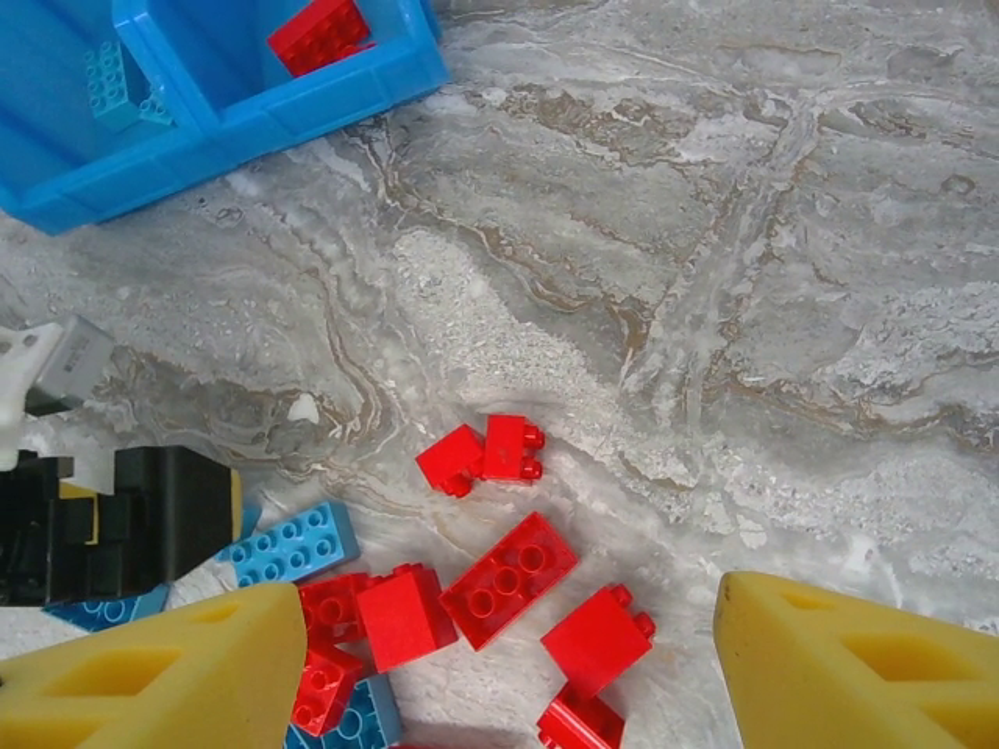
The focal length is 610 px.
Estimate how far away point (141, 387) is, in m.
0.402
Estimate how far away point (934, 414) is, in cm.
28.3
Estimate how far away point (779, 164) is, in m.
0.335
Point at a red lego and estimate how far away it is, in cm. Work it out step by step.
Pixel: (533, 557)
Opposite edges: (458, 624), (557, 536)
Size in the image = sqrt((557 - 458)^2 + (624 - 536)^2) = 132 px
True size ≈ 6.3 cm
Distance = focal length * true size / size in the image = 610 * 6.3 / 132 = 29.1 cm
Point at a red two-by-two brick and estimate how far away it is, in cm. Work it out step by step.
Pixel: (408, 623)
Opposite edges: (391, 576), (419, 657)
Size in the image = sqrt((419 - 391)^2 + (657 - 576)^2) = 86 px
True size ≈ 3.9 cm
Distance = focal length * true size / size in the image = 610 * 3.9 / 86 = 27.7 cm
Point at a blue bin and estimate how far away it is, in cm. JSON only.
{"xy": [56, 147], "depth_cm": 43.8}
